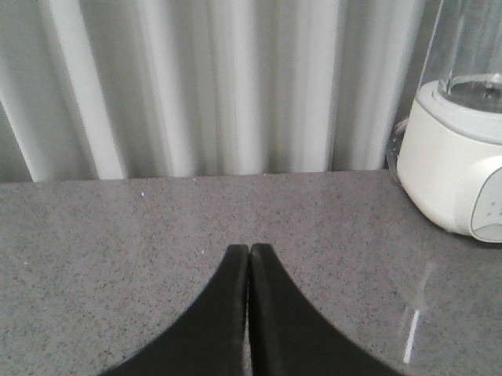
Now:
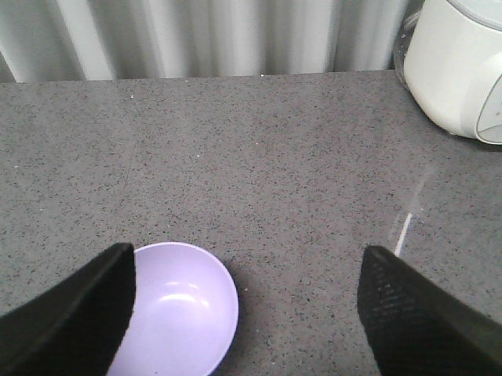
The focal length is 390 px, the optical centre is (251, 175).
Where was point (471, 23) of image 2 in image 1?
[452, 131]
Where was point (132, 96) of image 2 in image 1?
[142, 194]
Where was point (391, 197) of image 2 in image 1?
[395, 295]
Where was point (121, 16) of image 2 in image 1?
[137, 123]
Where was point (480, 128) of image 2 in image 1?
[474, 227]
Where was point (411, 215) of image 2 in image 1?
[417, 313]
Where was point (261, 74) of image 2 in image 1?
[264, 173]
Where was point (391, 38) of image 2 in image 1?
[384, 140]
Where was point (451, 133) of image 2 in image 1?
[447, 231]
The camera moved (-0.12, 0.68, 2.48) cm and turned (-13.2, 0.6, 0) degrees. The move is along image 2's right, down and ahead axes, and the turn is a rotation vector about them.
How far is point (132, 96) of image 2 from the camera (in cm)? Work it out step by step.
In image 1: (142, 194)
Lens distortion: small
With the camera's turn undone = (142, 194) rotated by (13.2, -0.6, 0) degrees = (136, 103)
Parallax in y = 103 - 96 = 7 px, too small to triangulate
Estimated depth: about 64.4 cm
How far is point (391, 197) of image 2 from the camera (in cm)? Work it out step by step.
In image 1: (395, 295)
Lens distortion: small
With the camera's turn undone = (395, 295) rotated by (13.2, -0.6, 0) degrees = (384, 201)
Parallax in x = 384 - 391 = -7 px, too small to triangulate
Estimated depth: about 48.6 cm
